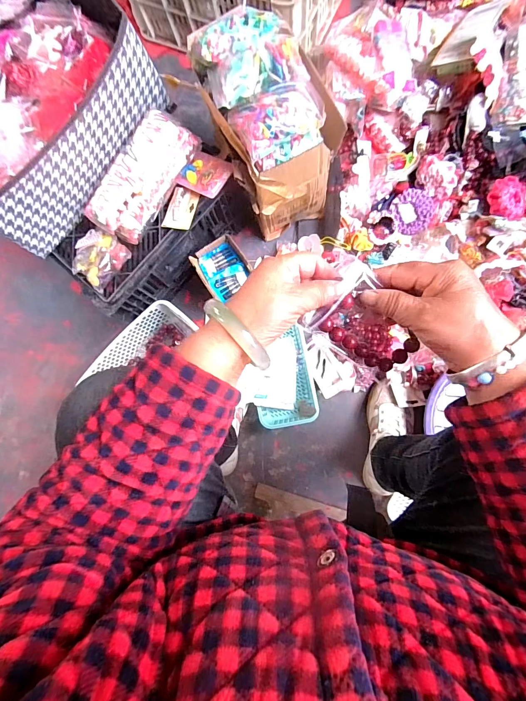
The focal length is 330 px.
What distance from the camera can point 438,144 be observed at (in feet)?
2.49

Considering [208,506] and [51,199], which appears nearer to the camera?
[208,506]

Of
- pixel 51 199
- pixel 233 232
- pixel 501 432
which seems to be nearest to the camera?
pixel 501 432

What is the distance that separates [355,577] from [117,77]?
0.71 m

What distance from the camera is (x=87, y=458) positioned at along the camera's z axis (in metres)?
0.25

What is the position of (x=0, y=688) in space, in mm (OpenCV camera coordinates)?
(-116, 149, 146)

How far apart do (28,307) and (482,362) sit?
1.03 meters

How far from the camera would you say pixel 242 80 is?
0.51m

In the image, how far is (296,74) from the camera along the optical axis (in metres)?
0.52

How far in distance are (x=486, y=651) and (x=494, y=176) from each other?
85.9 centimetres

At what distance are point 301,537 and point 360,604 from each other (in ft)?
0.21

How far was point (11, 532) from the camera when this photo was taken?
239 mm

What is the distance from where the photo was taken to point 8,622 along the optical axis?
17.4cm

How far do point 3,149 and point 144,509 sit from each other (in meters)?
0.58

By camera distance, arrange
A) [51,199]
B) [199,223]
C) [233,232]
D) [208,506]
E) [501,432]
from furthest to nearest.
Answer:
[233,232] → [199,223] → [51,199] → [208,506] → [501,432]

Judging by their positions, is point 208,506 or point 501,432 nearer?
point 501,432

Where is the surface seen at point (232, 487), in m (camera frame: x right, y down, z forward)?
(-0.069, 0.311, 0.751)

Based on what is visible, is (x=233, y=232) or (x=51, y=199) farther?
(x=233, y=232)

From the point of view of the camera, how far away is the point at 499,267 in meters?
0.70

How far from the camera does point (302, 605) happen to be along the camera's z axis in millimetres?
190

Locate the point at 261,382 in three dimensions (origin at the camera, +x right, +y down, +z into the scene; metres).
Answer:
(-0.003, 0.066, 0.691)

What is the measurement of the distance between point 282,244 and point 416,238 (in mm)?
316

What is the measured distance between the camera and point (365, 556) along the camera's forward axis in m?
0.24
